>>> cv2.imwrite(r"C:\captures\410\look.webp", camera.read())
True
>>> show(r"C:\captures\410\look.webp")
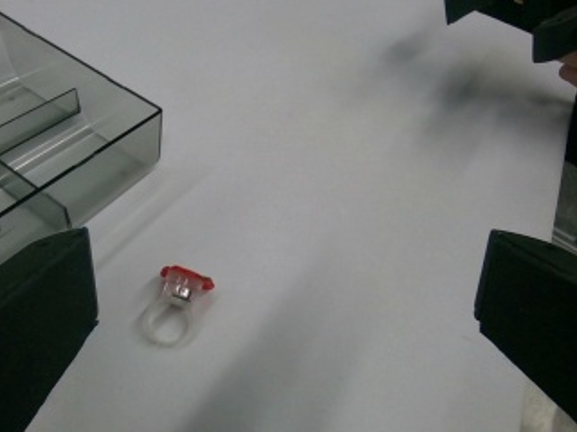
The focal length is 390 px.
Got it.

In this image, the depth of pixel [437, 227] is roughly two hundred forty-eight millimetres.
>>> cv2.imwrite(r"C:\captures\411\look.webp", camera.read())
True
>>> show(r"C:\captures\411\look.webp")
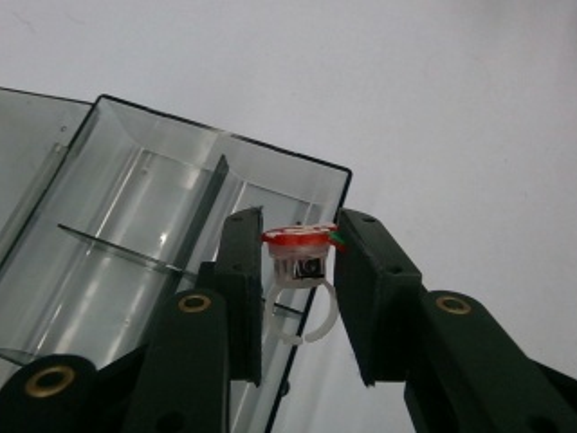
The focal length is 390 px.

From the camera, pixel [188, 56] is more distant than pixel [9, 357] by eighty-one millimetres.
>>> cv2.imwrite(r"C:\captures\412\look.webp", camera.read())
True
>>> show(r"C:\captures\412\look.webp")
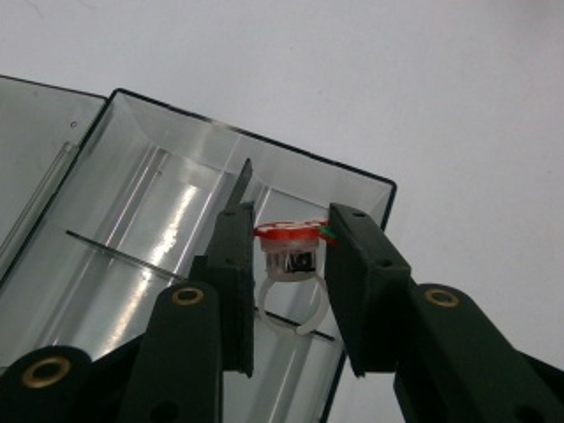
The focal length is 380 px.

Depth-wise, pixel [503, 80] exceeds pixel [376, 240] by one hundred forty millimetres.
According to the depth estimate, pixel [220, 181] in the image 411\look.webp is two hundred five millimetres from the camera.
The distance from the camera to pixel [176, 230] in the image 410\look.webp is one hundred ninety-eight millimetres.
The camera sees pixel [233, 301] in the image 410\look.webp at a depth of one hundred eighty-three millimetres.
